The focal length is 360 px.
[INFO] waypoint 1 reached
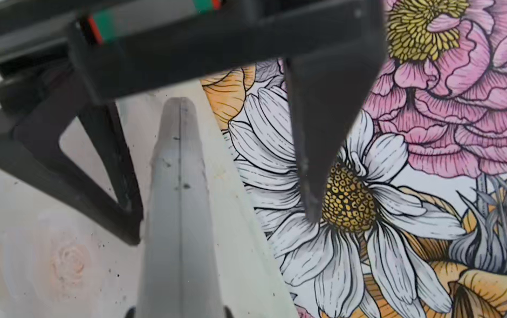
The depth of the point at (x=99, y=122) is 14 cm.
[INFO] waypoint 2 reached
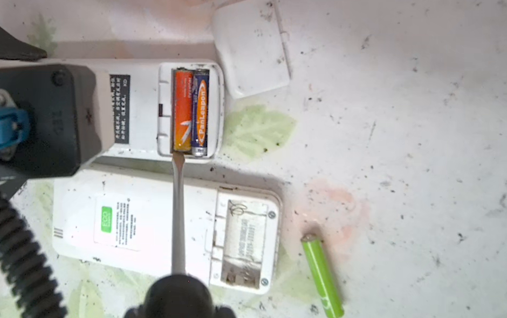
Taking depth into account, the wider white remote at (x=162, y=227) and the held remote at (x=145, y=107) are 7 cm apart.
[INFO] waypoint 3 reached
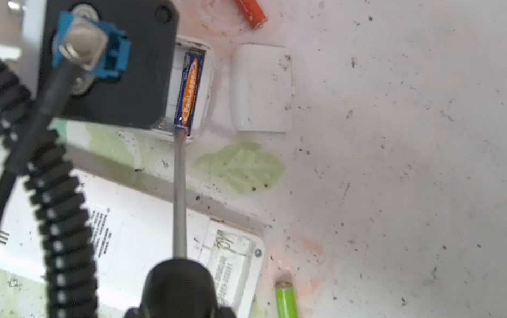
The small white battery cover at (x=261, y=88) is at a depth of 22 cm.
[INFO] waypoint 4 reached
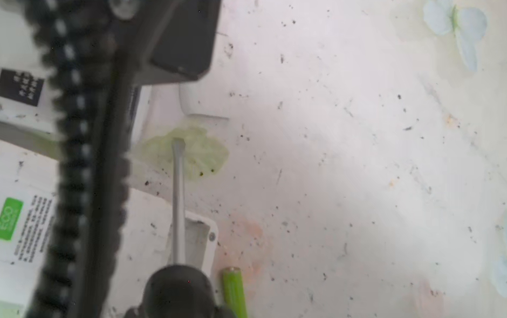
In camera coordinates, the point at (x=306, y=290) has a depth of 25 cm.
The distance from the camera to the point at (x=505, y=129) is 43 cm.
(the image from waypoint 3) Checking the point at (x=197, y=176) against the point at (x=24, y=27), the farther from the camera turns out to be the point at (x=197, y=176).
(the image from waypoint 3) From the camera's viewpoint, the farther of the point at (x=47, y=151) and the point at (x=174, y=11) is the point at (x=174, y=11).
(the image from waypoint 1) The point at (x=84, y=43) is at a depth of 7 cm.
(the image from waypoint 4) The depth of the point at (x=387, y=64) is 32 cm.
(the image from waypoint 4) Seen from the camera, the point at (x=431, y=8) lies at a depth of 38 cm.
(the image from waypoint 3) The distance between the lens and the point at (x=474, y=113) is 27 cm.
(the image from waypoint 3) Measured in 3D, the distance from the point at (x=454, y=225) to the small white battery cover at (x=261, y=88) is 14 cm.
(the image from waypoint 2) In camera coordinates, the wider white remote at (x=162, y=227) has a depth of 21 cm.
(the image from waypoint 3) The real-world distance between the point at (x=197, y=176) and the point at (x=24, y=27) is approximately 15 cm.
